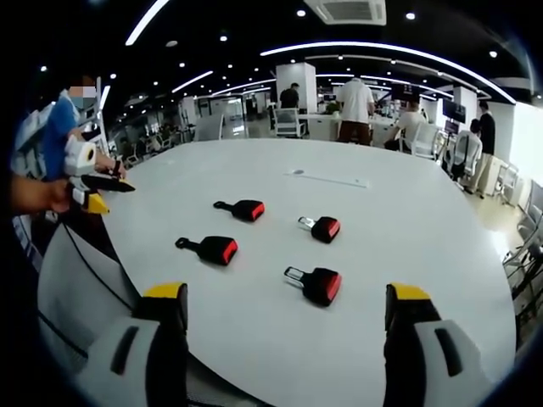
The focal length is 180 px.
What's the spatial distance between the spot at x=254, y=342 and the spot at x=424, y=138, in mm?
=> Estimated: 2871 mm.
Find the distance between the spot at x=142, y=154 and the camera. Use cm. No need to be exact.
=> Roughly 432 cm from the viewpoint.
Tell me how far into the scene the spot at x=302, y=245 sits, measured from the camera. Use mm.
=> 334 mm, roughly.
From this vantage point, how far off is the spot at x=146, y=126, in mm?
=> Looks like 4527 mm.
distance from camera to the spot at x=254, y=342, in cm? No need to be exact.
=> Roughly 18 cm from the viewpoint.
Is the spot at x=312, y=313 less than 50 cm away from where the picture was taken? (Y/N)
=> Y.
